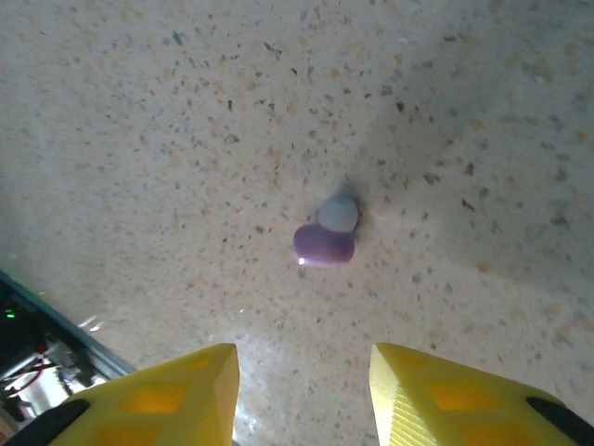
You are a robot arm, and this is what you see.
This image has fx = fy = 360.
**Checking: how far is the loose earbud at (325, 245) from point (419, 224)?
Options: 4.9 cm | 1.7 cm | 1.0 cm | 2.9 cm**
2.9 cm

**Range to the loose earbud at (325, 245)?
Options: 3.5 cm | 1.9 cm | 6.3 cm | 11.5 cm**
11.5 cm

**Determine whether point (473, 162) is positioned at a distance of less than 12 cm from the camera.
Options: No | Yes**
Yes

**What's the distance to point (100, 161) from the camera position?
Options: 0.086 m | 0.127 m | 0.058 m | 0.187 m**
0.187 m

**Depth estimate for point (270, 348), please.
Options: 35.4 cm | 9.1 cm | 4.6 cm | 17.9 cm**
17.9 cm

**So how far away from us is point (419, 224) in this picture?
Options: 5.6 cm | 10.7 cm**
10.7 cm

